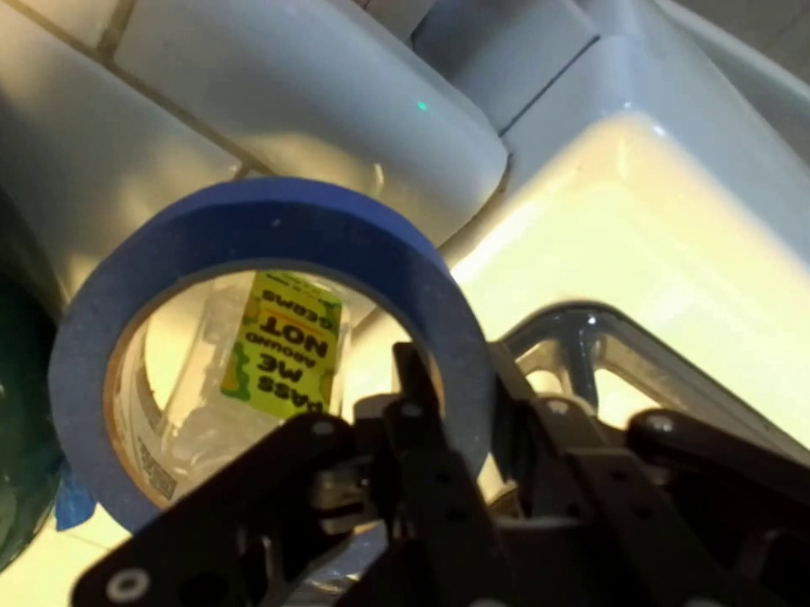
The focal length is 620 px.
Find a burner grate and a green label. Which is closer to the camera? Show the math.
Burner grate: pixel (580, 337), depth ~ 20.0 cm
Green label: pixel (287, 346), depth ~ 16.7 cm
Depths: 16.7 < 20.0
Answer: green label
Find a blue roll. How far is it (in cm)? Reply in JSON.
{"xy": [83, 370], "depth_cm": 13.9}
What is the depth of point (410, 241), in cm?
12.8
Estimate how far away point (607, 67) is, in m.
0.168
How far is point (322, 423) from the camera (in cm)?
11.9
